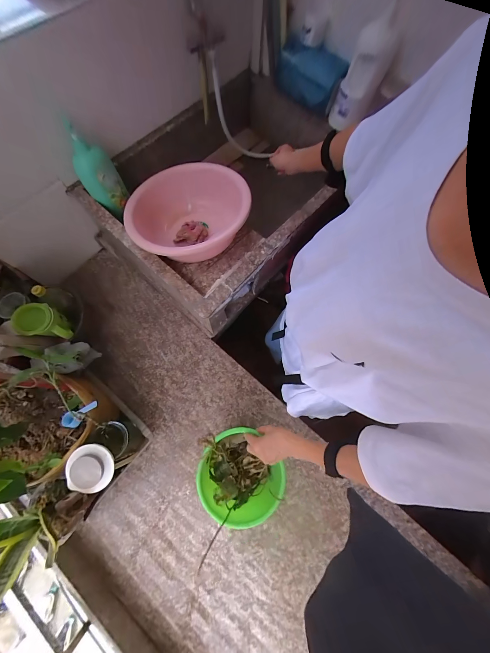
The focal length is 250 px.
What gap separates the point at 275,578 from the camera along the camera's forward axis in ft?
2.234

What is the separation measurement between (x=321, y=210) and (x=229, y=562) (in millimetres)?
1073

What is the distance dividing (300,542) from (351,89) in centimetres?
134.9

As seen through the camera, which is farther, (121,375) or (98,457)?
(121,375)

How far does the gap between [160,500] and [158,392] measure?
30.9 centimetres

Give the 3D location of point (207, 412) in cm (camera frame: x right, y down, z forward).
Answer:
(-12.3, 28.2, 80.6)

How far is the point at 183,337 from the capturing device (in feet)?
2.866

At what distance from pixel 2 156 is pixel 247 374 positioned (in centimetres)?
91.9

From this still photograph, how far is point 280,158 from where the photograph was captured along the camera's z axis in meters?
0.648

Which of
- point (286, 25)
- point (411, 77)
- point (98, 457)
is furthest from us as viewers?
point (286, 25)

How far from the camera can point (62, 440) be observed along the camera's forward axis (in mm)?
610

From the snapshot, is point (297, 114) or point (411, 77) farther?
point (297, 114)

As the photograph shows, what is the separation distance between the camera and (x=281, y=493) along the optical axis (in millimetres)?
575

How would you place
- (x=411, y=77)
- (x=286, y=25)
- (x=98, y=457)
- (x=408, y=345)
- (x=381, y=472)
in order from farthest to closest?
(x=286, y=25), (x=411, y=77), (x=98, y=457), (x=381, y=472), (x=408, y=345)

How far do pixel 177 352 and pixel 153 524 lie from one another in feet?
1.648

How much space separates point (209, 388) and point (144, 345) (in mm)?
271

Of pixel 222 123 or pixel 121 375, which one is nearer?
pixel 121 375

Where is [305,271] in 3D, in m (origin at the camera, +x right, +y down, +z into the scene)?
(0.099, -0.089, 0.403)

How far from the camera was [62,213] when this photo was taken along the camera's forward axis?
77.0cm

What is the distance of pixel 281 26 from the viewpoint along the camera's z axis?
81.1 centimetres

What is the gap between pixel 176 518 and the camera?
2.356 ft

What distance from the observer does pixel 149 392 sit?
81.2 cm

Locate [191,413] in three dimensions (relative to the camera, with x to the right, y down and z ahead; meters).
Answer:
(-0.173, 0.283, 0.804)
